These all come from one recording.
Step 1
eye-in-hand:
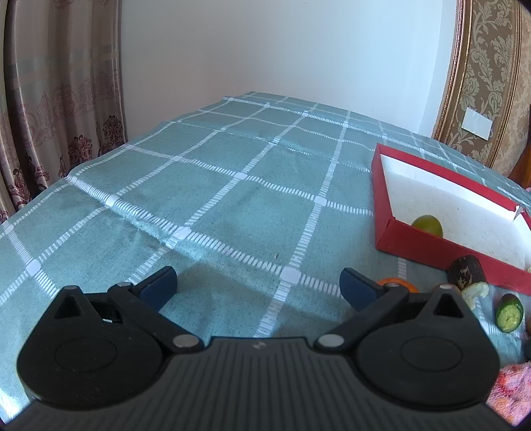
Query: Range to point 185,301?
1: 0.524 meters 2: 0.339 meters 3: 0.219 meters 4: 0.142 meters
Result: 4
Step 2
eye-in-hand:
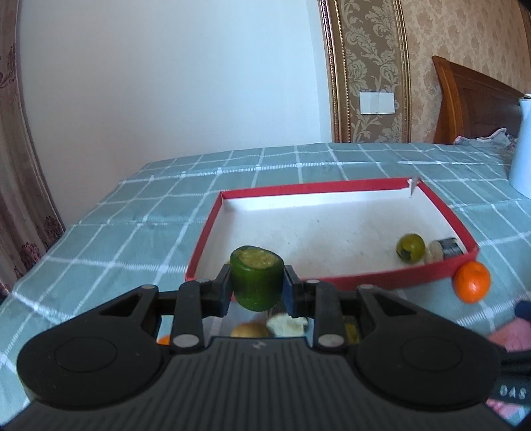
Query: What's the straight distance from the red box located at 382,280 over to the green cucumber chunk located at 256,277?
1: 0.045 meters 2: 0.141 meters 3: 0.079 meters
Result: 2
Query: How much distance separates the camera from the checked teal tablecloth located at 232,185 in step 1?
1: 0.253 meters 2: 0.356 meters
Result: 1
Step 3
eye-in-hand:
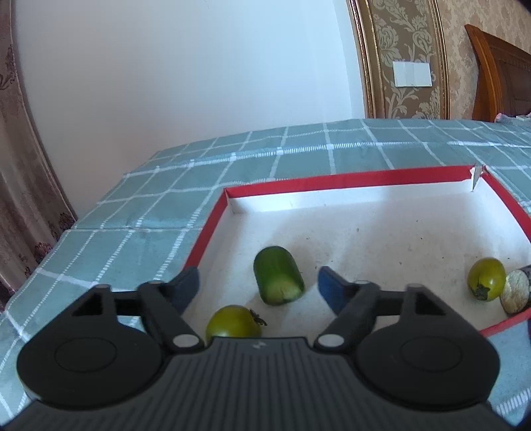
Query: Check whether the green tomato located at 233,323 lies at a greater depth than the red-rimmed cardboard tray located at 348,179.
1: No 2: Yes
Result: 1
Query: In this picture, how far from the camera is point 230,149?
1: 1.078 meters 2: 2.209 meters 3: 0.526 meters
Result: 3
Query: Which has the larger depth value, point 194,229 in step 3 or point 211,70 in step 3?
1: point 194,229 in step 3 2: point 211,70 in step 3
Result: 2
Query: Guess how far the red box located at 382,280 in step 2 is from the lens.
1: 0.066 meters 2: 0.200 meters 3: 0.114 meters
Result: 2
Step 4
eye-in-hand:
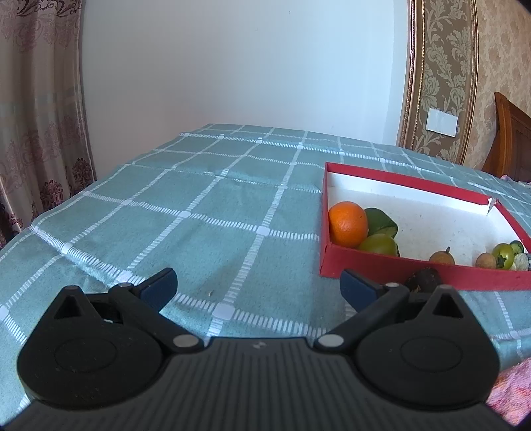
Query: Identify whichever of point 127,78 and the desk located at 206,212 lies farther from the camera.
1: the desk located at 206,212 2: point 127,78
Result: 2
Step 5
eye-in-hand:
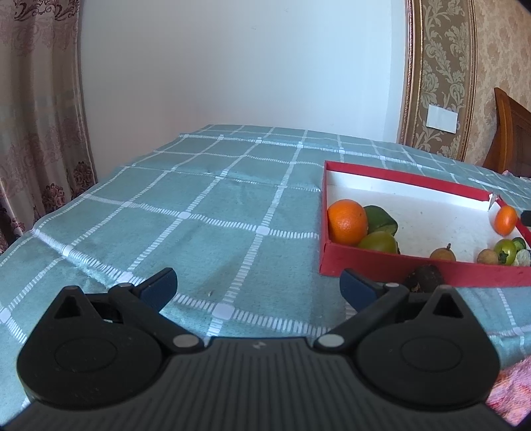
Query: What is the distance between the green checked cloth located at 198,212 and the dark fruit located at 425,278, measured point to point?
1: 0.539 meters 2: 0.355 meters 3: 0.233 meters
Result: 3
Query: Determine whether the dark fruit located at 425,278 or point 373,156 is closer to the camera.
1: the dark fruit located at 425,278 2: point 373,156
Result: 1
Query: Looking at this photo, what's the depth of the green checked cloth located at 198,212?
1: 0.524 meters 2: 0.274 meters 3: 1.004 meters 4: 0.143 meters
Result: 2
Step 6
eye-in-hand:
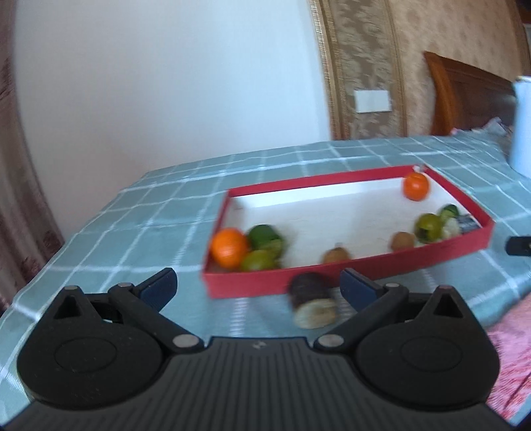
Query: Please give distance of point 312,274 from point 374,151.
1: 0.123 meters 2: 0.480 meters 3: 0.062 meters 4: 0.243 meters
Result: 2
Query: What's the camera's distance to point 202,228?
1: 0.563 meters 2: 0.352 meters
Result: 2
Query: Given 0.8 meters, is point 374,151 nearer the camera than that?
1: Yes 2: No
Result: 1
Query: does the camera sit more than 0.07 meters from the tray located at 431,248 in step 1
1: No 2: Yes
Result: 2
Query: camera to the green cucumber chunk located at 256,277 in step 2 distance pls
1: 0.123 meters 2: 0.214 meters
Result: 1
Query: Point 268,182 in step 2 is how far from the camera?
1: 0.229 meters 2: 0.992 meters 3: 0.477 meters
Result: 3
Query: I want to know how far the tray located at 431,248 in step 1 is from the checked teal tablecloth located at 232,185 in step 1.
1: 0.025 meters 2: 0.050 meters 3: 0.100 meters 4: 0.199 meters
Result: 4
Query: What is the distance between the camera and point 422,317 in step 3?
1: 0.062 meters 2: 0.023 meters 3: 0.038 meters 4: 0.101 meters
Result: 1
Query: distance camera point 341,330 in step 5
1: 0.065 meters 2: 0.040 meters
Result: 1
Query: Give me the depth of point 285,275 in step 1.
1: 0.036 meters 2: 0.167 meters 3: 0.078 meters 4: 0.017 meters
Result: 2
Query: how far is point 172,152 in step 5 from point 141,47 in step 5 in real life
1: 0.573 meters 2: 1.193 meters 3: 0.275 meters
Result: 1
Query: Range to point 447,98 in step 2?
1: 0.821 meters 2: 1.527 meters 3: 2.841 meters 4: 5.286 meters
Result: 1
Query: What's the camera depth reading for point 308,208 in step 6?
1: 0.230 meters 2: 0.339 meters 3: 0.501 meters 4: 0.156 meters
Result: 2
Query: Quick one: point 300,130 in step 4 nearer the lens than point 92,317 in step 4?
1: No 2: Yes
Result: 1
